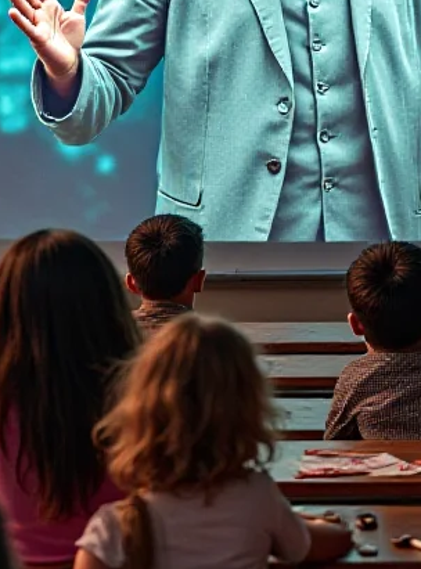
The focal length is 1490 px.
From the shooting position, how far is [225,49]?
19.2 ft

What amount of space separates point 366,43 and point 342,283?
37.9 inches

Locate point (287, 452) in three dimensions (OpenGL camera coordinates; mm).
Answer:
(149, -323, -2890)

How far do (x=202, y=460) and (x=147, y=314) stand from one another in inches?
68.5

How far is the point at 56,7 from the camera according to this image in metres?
5.66

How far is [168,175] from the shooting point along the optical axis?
5978 mm

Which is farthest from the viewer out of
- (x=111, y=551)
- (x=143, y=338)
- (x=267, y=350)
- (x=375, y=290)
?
(x=267, y=350)

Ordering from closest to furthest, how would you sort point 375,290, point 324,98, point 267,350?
1. point 375,290
2. point 267,350
3. point 324,98

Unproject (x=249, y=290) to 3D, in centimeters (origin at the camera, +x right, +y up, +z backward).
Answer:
(16, -2, -607)

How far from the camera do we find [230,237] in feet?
19.4

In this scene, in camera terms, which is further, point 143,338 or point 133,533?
point 143,338

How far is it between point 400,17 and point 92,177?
139cm

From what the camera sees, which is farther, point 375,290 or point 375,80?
point 375,80

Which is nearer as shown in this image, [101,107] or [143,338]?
[143,338]

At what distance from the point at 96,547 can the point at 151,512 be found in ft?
0.29

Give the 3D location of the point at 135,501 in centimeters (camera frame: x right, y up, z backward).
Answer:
(-10, -30, -205)

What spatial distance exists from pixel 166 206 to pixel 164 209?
2cm

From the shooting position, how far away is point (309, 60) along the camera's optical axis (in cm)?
582

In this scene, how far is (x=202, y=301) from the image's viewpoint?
20.1ft

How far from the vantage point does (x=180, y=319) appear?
2.15 m

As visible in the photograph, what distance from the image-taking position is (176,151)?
19.5 feet

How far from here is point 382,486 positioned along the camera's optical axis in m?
2.57

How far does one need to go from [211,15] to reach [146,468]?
4.03m
